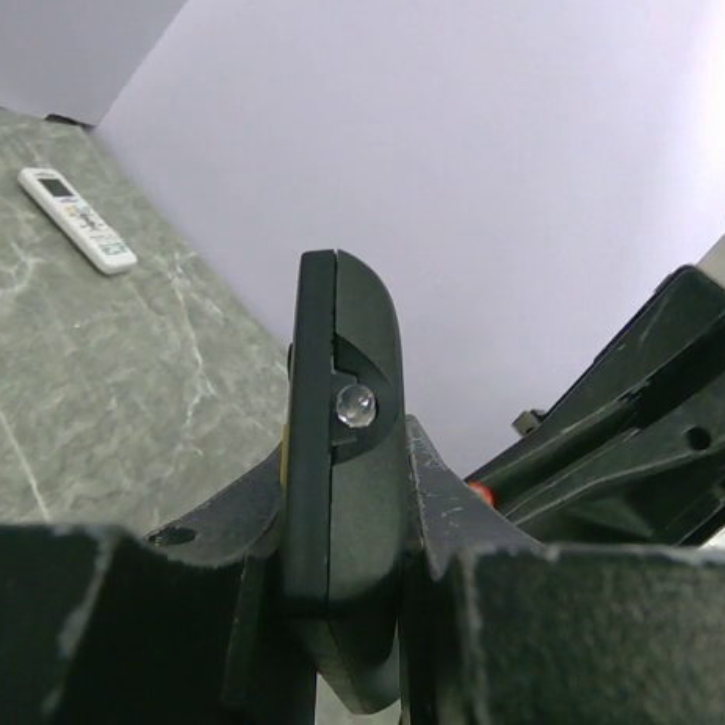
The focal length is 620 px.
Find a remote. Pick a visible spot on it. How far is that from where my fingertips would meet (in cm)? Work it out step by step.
Where the fingertips would meet: at (366, 426), depth ≈ 14.9 cm
Remote: at (46, 185), depth ≈ 60.4 cm
Ahead = object depth - fingertip depth = 60.4 - 14.9 = 45.5 cm
Right of the fingertips ≈ -33.7 cm
Down from the fingertips ≈ -18.4 cm
Straight-line distance = √(ahead² + right² + down²) = √(45.5² + (-33.7)² + (-18.4)²) = 59.5 cm
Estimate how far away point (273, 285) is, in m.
0.817
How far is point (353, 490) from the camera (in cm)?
6.9
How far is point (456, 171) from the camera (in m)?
0.734
